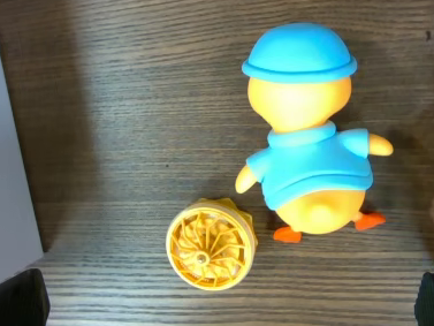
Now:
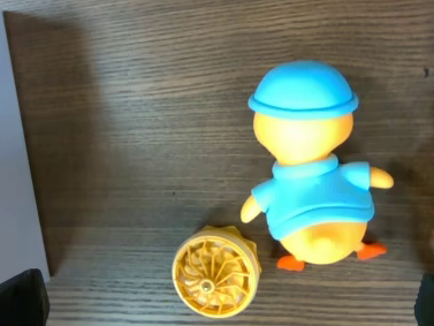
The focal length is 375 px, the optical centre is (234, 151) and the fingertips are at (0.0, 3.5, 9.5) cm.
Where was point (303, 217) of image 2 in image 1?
[299, 185]
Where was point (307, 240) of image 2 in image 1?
[304, 209]
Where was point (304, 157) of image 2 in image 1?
[300, 123]
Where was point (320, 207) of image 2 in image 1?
[317, 175]
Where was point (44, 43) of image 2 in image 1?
[28, 10]
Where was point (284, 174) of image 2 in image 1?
[279, 142]
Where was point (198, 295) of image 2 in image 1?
[193, 268]
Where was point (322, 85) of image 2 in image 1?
[319, 47]
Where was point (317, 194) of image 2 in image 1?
[313, 161]
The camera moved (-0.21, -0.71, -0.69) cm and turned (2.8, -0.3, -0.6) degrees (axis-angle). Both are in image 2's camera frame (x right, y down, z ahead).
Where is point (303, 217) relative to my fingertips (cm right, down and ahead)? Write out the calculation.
Same point in image 1: (299, 185)
Lens distortion: small
With the camera's turn undone = (299, 185) rotated by (-2.8, 0.3, 0.6) degrees = (301, 204)
Parallax in y = 204 - 217 = -13 px
Pixels from centre = 204 - 151 = 53 px
Depth = (focal length * move down - pixels from centre * move ahead) / parallax = (375 * (-0.71) - 53 * (-0.69)) / (-13) = (-266.25 - (-36.57)) / (-13) = -229.68 / (-13) = 17.7 cm
Right of the camera = (x - centre x) * depth / focal length = (303 - 234) * 17.7 / 375 = 3.3 cm
Down from the camera = (y - centre y) * depth / focal length = (217 - 151) * 17.7 / 375 = 3.1 cm
From the fingertips = (right, down, depth) - fingertips = (3.3, 3.1, 17.7) - (0.0, 3.5, 9.5) = (3.3, -0.4, 8.2) cm
Would closing now pinch that exact spot? no
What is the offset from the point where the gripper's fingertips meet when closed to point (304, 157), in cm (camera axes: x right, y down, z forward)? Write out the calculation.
Same point in image 1: (300, 123)
Lens distortion: small
With the camera's turn undone = (300, 123) rotated by (-2.8, 0.3, 0.6) degrees = (302, 142)
Parallax in y = 142 - 157 = -15 px
Pixels from centre = 142 - 151 = -9 px
Depth = (focal length * move down - pixels from centre * move ahead) / parallax = (375 * (-0.71) - (-9) * (-0.69)) / (-15) = (-266.25 - 6.21) / (-15) = -272.46 / (-15) = 18.2 cm
Right of the camera = (x - centre x) * depth / focal length = (304 - 234) * 18.2 / 375 = 3.4 cm
Down from the camera = (y - centre y) * depth / focal length = (157 - 151) * 18.2 / 375 = 0.3 cm
From the fingertips = (right, down, depth) - fingertips = (3.4, 0.3, 18.2) - (0.0, 3.5, 9.5) = (3.4, -3.2, 8.7) cm
Would closing now pinch that exact spot? no
